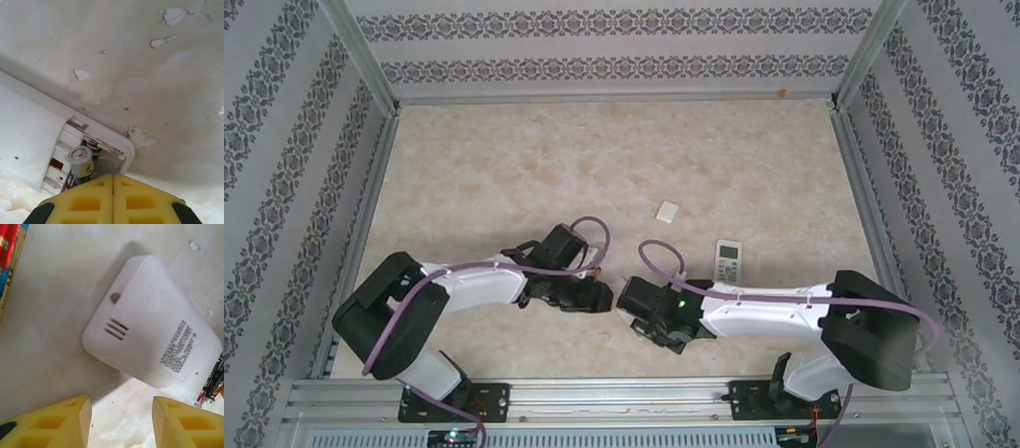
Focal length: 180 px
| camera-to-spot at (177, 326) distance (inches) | 3.7 |
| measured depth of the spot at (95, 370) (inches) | 3.7 |
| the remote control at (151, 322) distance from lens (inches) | 3.3 |
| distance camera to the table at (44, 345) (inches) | 3.0 |
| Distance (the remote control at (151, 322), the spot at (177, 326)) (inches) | 0.7 |
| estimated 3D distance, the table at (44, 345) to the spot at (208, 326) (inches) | 3.8 |
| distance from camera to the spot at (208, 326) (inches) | 4.5 |
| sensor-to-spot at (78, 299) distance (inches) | 3.2 |
